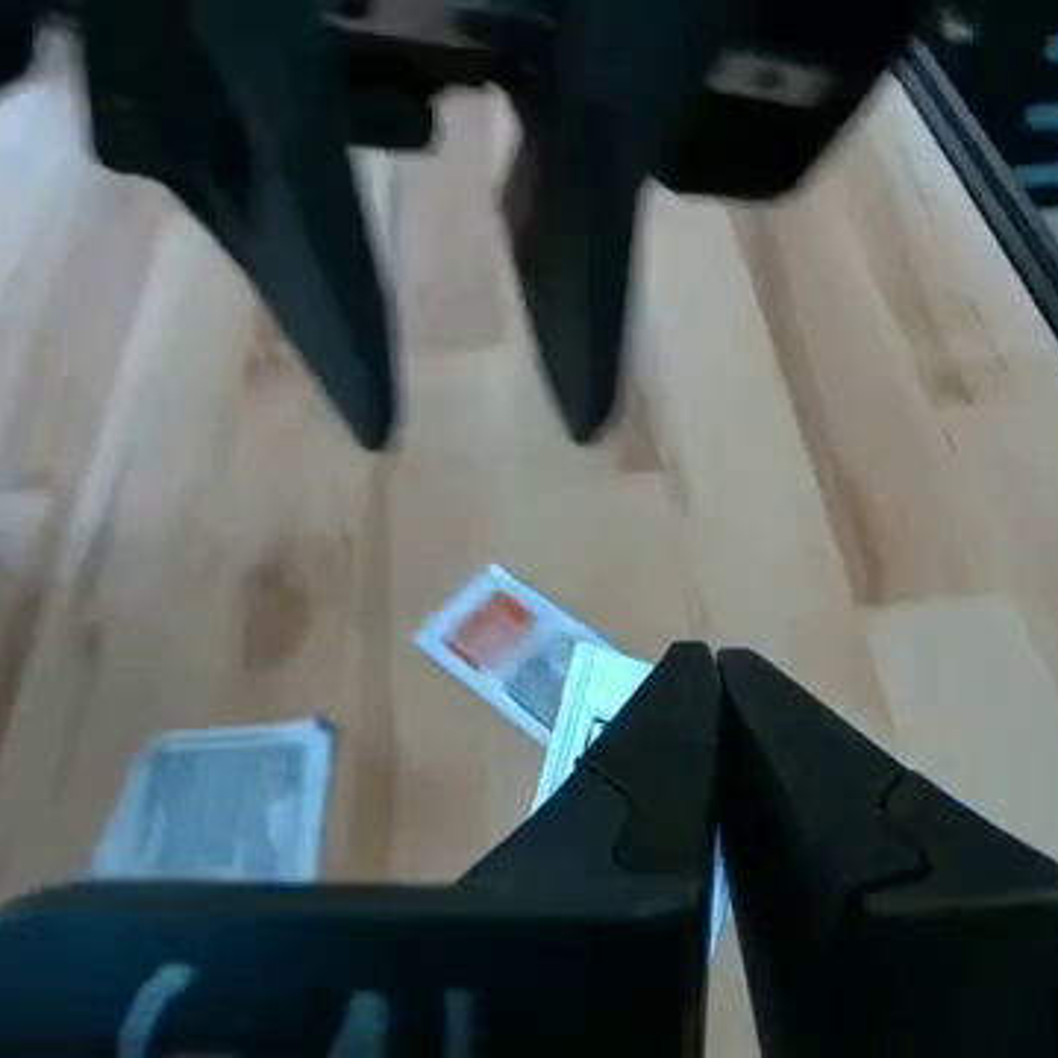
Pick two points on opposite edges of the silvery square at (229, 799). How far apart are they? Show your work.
True size ≈ 5.1 cm
Edge pixels: (119, 799), (327, 799)
Size in the image = 327 − 119 = 208 px
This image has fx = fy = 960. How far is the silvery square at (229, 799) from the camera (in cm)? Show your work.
Depth = focal length × true size / size in the image = 960 × 5.1 / 208 = 23.5 cm
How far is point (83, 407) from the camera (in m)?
0.313
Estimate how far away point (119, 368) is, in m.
0.324
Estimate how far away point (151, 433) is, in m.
0.304
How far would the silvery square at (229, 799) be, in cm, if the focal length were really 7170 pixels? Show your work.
Depth = focal length × true size / size in the image = 7170 × 5.1 / 208 = 175.8 cm
